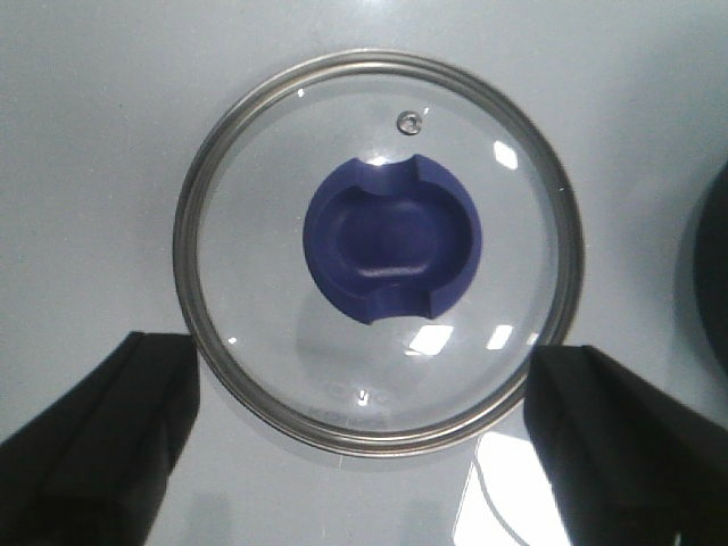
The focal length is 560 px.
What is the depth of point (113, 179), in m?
0.24
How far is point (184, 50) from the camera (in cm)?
25.2
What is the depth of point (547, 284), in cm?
25.4
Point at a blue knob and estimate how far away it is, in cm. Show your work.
Pixel: (393, 241)
Endpoints: (303, 246), (480, 231)
Span in the image = √((480 - 303)² + (246 - 231)²) = 178 px
Actual span ≈ 6.3 cm
Depth = focal length × actual span / span in the image = 560 × 6.3 / 178 = 19.8 cm
